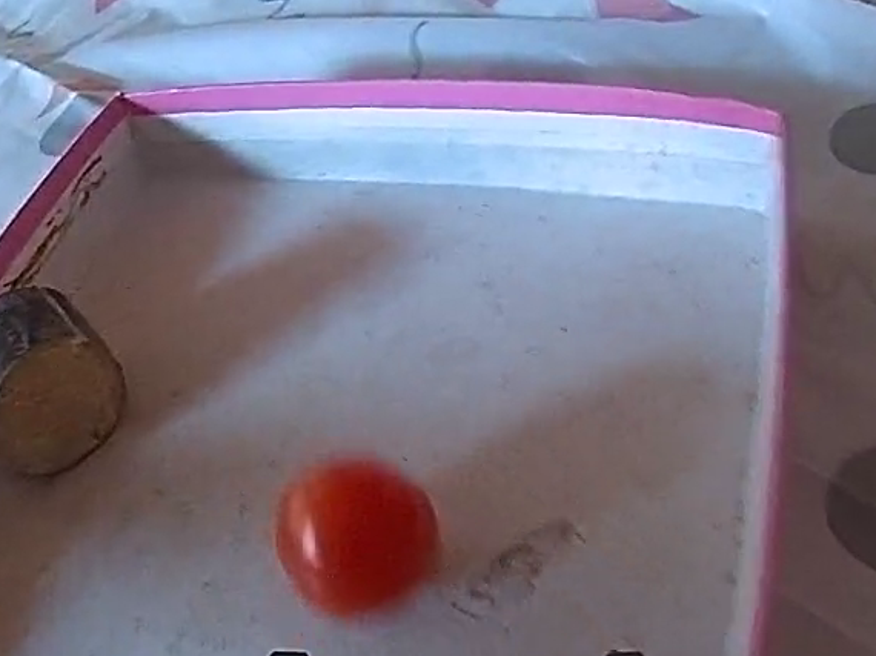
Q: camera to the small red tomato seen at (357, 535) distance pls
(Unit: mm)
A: about 158 millimeters
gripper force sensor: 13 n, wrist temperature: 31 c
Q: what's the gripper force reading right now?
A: the gripper force is 13 n.
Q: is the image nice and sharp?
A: no, it's a bit soft and grainy, and the red object looks blurry around the edges.
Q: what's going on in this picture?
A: a shiny red round thing that looks like a small tomato and a dark cylinder with a tan end sit in a white box with a pink rim, on top of a patterned sheet.
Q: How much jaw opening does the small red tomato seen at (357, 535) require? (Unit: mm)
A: about 29 millimeters
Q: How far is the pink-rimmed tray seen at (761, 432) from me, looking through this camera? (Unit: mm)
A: about 159 millimeters
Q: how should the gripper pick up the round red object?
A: close slowly with a light grip around its sides, since it could squash or roll away.
